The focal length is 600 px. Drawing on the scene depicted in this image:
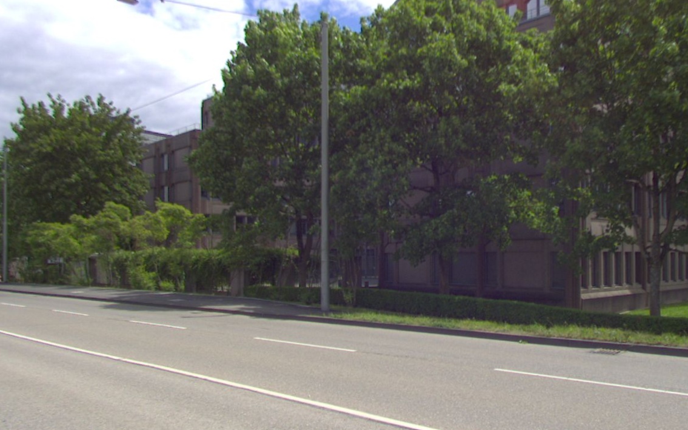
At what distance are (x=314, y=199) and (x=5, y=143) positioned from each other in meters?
43.2

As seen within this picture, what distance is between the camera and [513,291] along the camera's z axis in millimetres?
28824

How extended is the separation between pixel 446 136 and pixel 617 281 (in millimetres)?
14247

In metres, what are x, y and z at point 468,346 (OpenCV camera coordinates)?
(2.41, 2.45, 11.34)

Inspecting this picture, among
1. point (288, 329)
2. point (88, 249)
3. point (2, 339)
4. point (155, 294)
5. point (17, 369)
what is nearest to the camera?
point (17, 369)

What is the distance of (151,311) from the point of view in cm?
2185

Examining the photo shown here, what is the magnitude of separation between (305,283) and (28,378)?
71.6 feet

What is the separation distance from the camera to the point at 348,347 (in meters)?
11.2

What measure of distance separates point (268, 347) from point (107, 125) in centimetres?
4447

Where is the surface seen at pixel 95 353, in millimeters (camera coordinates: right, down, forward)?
(-4209, 2308, 10720)

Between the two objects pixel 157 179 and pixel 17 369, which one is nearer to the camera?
pixel 17 369

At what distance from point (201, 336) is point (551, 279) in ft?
62.1

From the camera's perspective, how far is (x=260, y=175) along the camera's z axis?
2507 centimetres

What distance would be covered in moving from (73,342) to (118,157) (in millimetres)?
38880

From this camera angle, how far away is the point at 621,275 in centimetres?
2950

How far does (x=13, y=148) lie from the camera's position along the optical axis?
51.3 m

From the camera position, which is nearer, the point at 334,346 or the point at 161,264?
the point at 334,346

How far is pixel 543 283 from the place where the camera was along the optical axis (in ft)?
90.8

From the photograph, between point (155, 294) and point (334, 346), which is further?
point (155, 294)

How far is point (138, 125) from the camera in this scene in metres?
52.8

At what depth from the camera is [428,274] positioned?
33306 mm

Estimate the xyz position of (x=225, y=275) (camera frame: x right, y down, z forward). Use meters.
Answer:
(-5.99, 3.05, 31.80)

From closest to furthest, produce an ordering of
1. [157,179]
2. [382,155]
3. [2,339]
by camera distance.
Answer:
[2,339], [382,155], [157,179]
